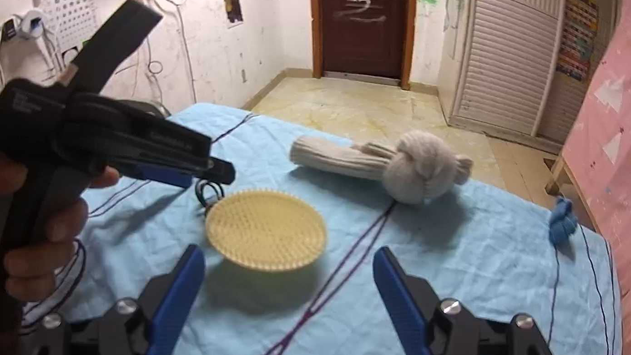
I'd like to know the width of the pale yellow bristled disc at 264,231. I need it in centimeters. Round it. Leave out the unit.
8
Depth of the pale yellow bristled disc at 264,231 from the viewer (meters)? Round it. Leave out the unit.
0.17
